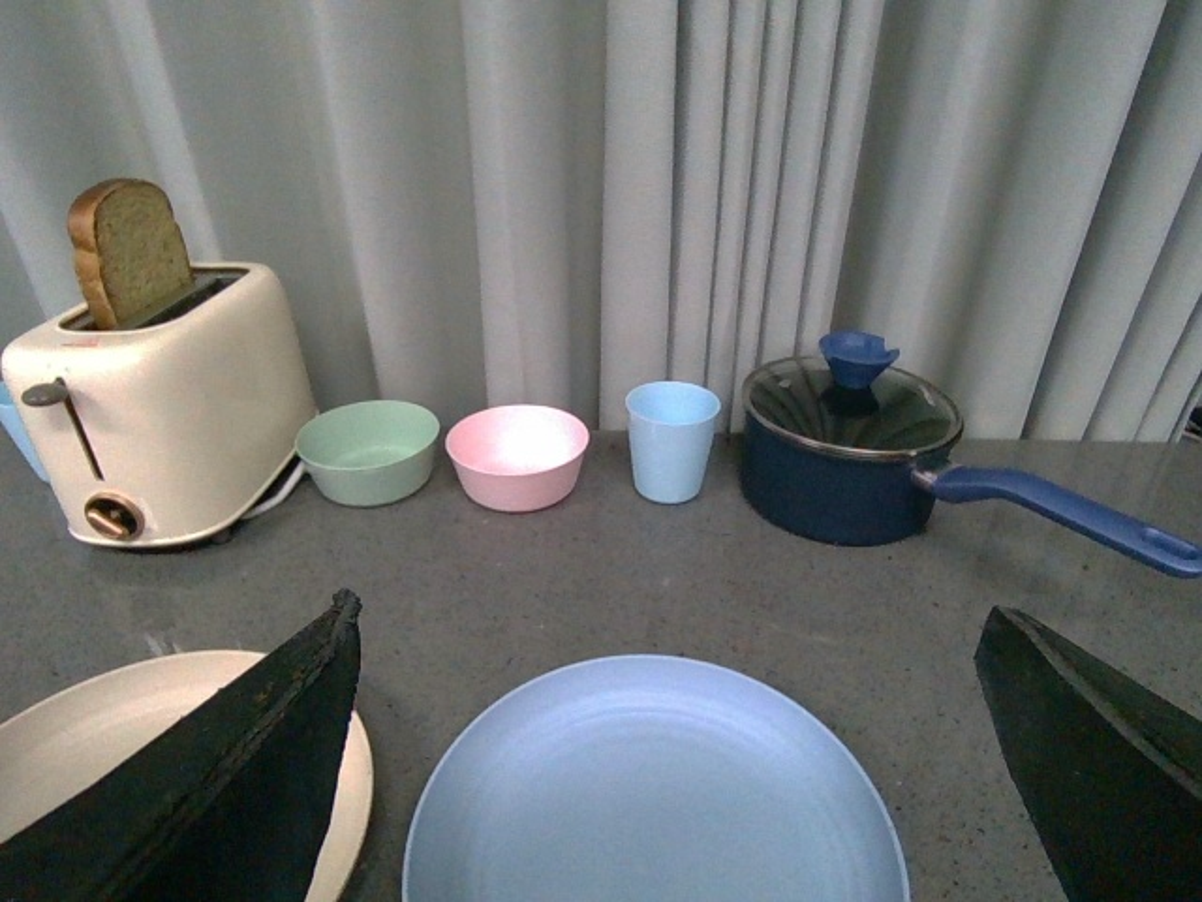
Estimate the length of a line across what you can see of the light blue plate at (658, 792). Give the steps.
Real size ≈ 21.1 cm
Opposite edges: (431, 777), (870, 777)
Apparent size = 870 - 431 = 439 px
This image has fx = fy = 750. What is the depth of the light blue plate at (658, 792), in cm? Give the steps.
Depth = focal length * real size / apparent size = 750 * 21.1 / 439 = 36.0 cm
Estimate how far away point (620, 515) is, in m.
0.594
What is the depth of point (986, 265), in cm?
64.0
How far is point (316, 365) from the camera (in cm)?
72.3
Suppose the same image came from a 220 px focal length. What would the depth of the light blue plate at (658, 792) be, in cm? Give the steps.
Depth = focal length * real size / apparent size = 220 * 21.1 / 439 = 10.6 cm
